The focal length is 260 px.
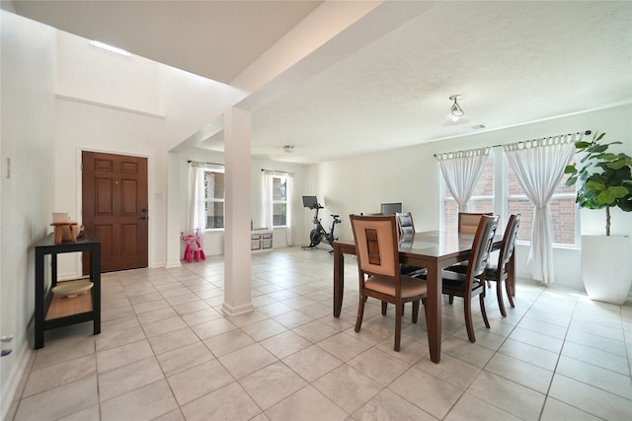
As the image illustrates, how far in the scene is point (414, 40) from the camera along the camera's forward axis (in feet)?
6.42

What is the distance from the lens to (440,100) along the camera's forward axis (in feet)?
9.86

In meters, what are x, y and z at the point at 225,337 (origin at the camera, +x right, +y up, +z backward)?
(-0.76, -1.07, -2.16)

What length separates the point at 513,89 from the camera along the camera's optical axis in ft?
8.93

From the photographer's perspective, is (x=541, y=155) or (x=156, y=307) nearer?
(x=156, y=307)

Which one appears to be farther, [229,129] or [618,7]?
[229,129]

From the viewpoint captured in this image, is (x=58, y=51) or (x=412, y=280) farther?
(x=58, y=51)

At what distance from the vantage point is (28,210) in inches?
79.1

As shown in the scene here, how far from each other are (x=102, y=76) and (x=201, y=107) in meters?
2.43

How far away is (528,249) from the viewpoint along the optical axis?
392 centimetres

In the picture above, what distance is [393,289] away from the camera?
206 cm

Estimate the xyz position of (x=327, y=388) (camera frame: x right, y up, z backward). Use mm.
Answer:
(68, -1069, -1538)

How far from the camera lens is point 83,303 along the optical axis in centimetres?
235

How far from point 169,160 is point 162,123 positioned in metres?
0.70

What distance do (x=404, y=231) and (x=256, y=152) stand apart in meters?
3.81

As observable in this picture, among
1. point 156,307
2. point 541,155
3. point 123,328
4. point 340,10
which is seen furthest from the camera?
point 541,155

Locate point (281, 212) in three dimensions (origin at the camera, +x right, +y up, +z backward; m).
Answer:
(-0.96, -0.06, -7.22)

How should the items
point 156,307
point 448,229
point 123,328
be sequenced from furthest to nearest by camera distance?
point 448,229 > point 156,307 > point 123,328

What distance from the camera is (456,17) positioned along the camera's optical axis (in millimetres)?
1712

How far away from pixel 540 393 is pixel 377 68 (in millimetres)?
2632

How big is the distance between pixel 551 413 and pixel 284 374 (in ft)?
4.88

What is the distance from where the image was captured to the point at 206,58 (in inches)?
89.0

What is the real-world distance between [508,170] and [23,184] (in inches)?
224
